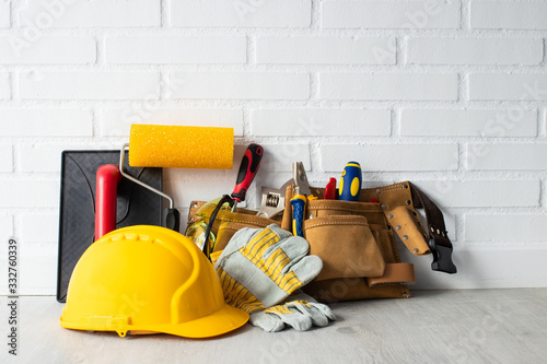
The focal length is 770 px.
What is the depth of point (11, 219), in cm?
139.1
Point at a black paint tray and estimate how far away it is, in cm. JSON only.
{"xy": [84, 206], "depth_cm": 138.5}
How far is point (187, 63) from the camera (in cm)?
139.5
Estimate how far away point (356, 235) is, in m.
1.307
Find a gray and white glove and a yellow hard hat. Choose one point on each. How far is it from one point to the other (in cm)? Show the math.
Gray and white glove: at (293, 315), depth: about 116.4 cm
Yellow hard hat: at (147, 286), depth: about 110.1 cm
Difference in the image plane: about 21.8 cm
Depth difference = 116.4 - 110.1 = 6.3 cm
Distance = sqrt(difference in the image plane^2 + depth difference^2) = sqrt(21.8^2 + 6.3^2) = 22.7 cm
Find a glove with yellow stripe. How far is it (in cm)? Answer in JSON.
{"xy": [264, 267], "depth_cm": 124.2}
